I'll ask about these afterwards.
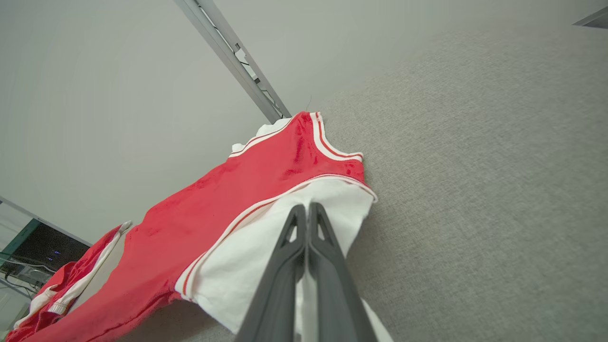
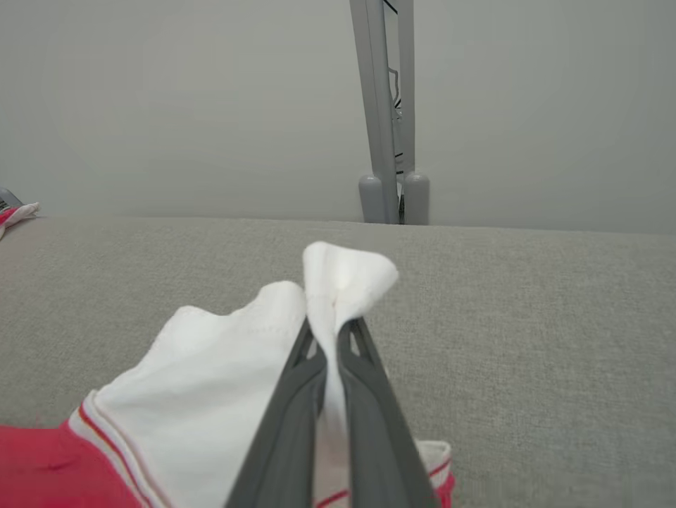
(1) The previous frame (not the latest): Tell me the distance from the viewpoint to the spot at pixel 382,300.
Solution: 15.0 centimeters
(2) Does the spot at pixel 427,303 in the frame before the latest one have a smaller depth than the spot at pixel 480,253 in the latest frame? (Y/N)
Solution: Y
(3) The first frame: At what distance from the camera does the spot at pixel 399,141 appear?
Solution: 23.0 centimeters
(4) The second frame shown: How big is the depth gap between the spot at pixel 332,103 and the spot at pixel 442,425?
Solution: 29.4 centimeters
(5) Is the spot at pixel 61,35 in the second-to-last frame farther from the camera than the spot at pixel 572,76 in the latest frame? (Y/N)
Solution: Y
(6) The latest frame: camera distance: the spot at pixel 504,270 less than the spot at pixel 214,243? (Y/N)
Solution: Y
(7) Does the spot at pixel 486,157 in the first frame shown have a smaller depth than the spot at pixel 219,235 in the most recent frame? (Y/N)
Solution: Y
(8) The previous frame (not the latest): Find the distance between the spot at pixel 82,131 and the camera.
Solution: 70.6 centimeters
